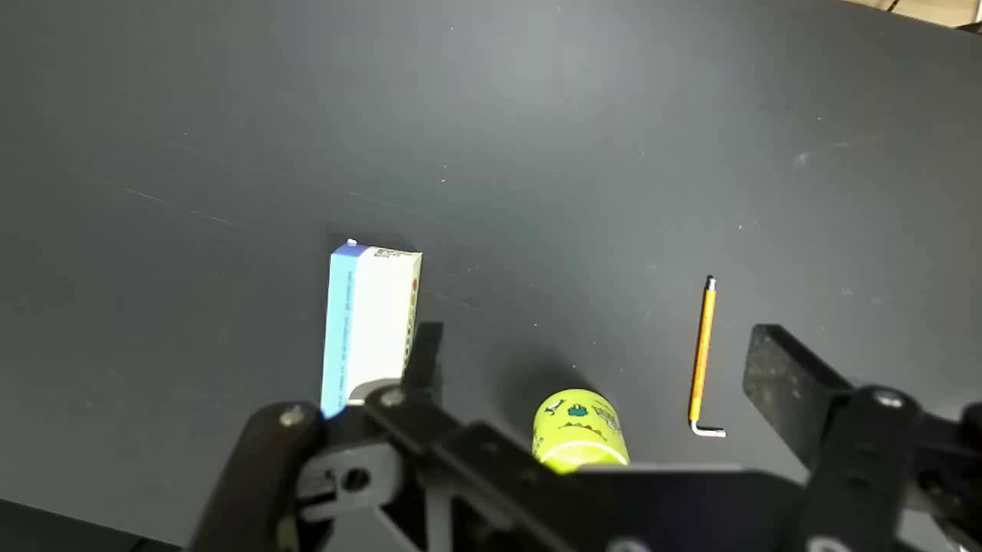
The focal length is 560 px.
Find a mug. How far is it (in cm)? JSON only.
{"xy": [577, 421], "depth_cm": 48.6}
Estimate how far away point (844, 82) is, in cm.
45.3
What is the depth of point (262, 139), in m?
0.50
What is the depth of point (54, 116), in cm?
51.4
